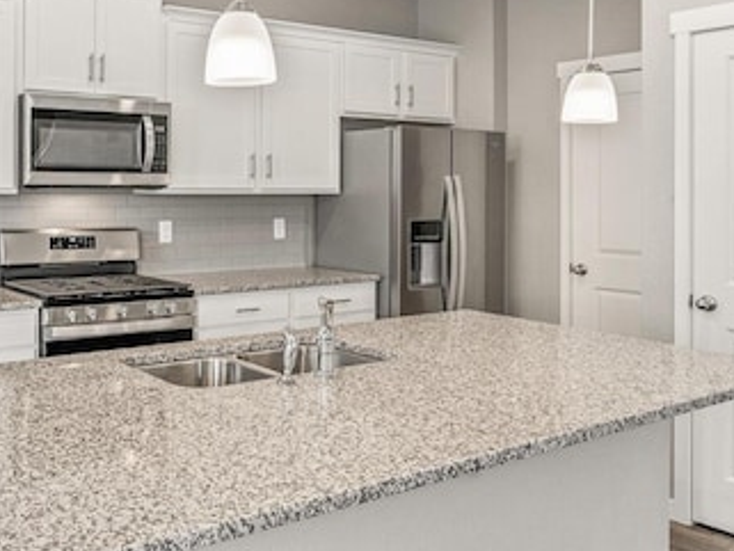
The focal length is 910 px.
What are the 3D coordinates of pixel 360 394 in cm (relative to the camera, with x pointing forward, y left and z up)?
(214, 2, -27)

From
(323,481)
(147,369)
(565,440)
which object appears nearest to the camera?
(323,481)

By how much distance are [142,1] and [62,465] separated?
313 cm

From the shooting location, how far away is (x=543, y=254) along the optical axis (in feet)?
17.4

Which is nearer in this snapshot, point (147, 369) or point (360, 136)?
point (147, 369)

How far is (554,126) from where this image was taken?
5.17 m

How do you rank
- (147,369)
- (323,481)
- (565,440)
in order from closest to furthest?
1. (323,481)
2. (565,440)
3. (147,369)

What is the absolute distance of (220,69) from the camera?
2.22 metres

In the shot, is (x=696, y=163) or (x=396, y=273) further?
(x=396, y=273)

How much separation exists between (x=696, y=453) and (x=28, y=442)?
9.51 ft

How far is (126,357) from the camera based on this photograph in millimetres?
2545

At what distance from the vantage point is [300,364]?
2697mm

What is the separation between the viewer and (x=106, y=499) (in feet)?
4.63

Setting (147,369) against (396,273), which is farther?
(396,273)

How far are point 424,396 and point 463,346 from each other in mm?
677

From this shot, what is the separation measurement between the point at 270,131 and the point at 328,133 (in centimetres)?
37

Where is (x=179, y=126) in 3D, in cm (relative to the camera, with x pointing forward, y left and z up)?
(449, 94, 75)

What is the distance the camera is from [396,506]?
82.3 inches

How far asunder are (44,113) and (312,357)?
197cm

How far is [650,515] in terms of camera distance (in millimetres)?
2730

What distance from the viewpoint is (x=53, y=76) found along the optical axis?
3.99 metres

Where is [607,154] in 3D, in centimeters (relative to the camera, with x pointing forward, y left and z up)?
(486, -128, 65)

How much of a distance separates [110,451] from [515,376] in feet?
3.55
